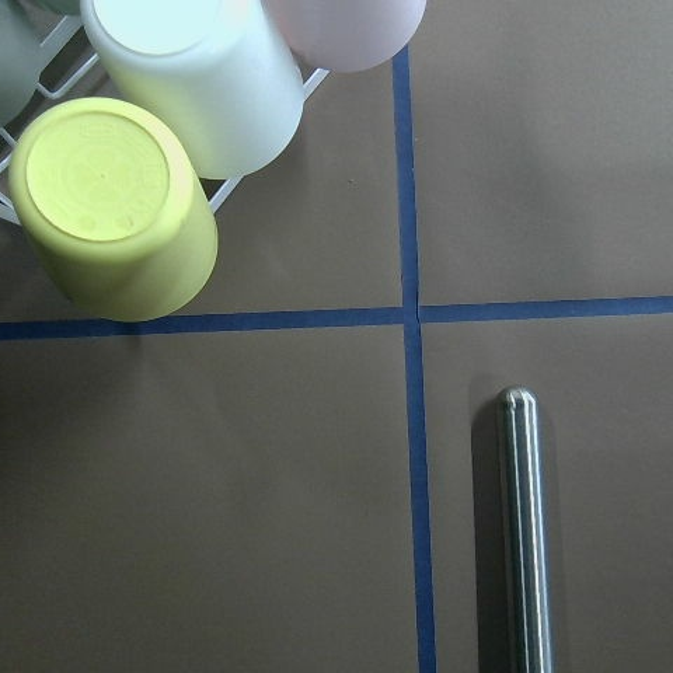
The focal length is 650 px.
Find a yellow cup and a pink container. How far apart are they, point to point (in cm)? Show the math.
Yellow cup: pixel (111, 206), depth ≈ 21.3 cm
Pink container: pixel (345, 35), depth ≈ 27.2 cm
Offset across the image ≈ 11.1 cm
Depth offset = 27.2 - 21.3 = 5.9 cm
Total distance = √(offset across the image² + depth offset²) = √(11.1² + 5.9²) = 12.6 cm
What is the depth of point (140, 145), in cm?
21.6
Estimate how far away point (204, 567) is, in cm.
36.2
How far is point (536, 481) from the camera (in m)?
0.35
